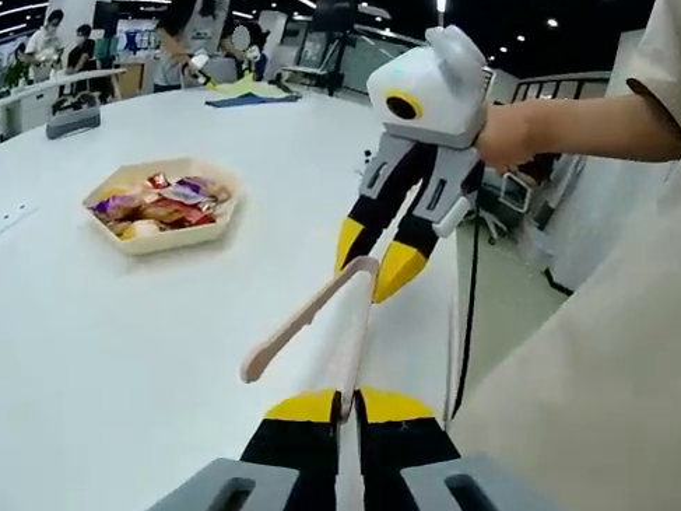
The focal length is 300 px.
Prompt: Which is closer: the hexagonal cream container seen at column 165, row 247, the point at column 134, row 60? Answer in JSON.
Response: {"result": "hexagonal cream container seen at column 165, row 247"}

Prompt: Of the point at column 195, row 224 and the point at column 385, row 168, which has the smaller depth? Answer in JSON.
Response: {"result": "point at column 385, row 168"}

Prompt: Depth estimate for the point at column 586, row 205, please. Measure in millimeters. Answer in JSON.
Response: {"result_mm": 1772}

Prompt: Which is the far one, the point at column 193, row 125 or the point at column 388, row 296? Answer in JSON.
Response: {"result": "point at column 193, row 125"}

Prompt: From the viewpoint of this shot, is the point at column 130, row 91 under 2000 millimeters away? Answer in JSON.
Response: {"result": false}

